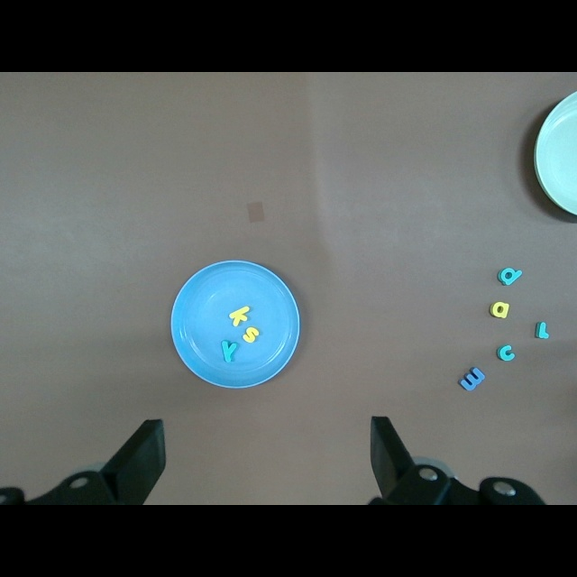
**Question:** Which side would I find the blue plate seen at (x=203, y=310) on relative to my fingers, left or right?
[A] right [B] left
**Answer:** [B]

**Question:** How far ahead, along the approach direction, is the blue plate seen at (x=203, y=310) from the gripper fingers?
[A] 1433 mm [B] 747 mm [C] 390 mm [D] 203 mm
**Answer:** [C]

